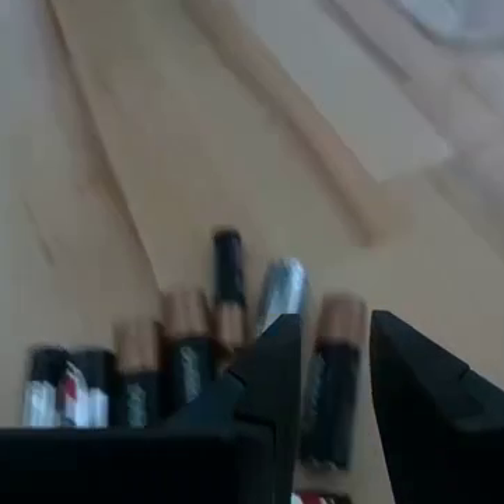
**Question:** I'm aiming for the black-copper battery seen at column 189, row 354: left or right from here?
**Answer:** left

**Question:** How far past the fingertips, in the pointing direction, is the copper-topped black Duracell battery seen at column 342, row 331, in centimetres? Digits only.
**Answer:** 2.3

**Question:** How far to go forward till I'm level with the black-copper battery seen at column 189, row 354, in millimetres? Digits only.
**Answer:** 13

